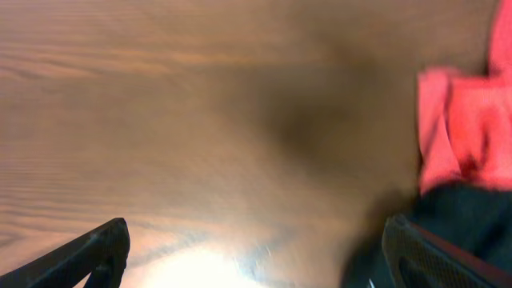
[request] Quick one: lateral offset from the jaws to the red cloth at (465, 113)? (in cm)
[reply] The sideways correction needed to align the end effector with the red cloth at (465, 113) is 21.0 cm right.
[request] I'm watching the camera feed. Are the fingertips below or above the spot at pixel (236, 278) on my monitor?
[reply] The fingertips appear above the spot at pixel (236, 278) in the frame.
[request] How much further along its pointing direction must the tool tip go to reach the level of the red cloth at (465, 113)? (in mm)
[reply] Moving straight along its axis, the tool tip reaches the level of the red cloth at (465, 113) after 176 mm.
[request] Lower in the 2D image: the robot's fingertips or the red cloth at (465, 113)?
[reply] The robot's fingertips are lower in the 2D image.
